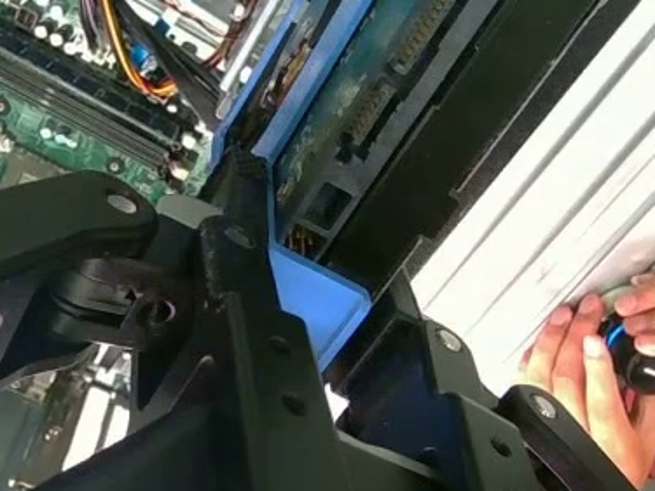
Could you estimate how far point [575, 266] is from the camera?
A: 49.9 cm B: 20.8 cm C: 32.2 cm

A

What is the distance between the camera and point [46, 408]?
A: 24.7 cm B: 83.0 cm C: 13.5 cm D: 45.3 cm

D

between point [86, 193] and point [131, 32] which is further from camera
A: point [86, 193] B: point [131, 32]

B

